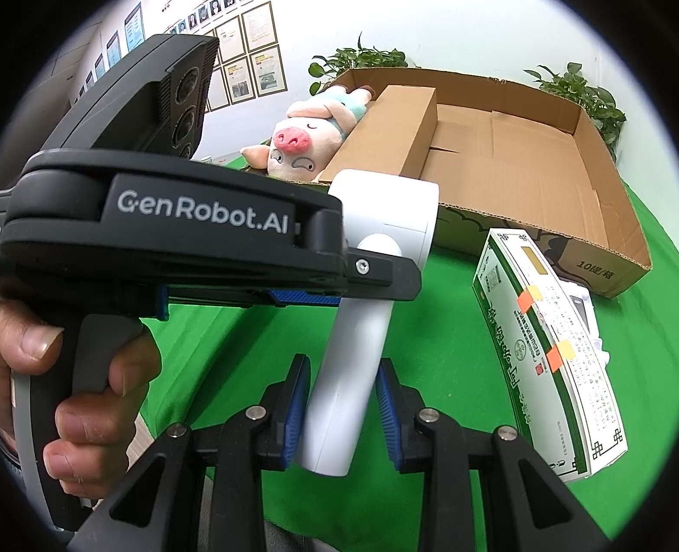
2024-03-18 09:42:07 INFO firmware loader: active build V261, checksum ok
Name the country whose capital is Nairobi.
Kenya
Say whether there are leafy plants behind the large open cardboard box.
yes
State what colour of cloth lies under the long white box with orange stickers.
green cloth
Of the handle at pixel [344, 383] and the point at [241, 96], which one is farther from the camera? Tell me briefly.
That's the point at [241, 96].
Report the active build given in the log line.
V261
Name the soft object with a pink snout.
a plush pig
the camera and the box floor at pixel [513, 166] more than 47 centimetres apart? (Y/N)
N
